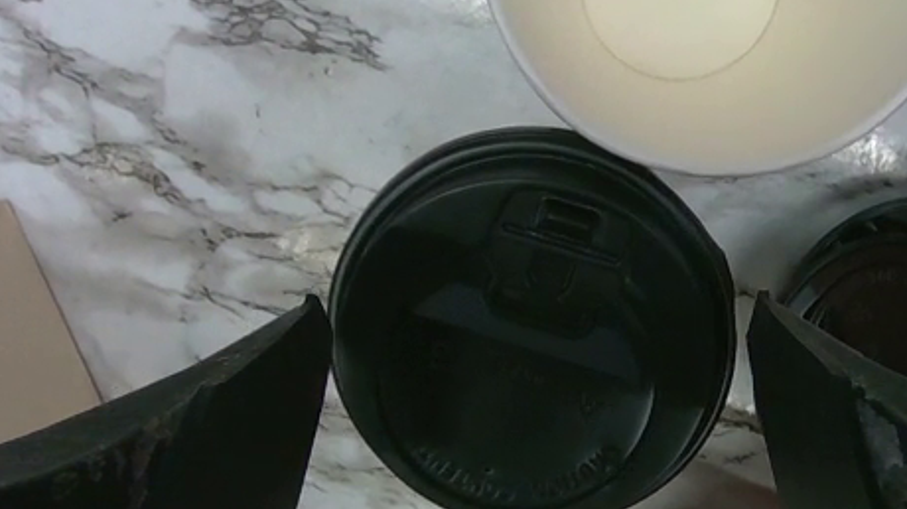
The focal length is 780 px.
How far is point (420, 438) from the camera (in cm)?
16.2
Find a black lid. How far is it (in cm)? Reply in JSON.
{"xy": [535, 326], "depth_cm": 15.0}
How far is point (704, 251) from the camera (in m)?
0.147
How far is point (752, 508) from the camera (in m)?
0.293
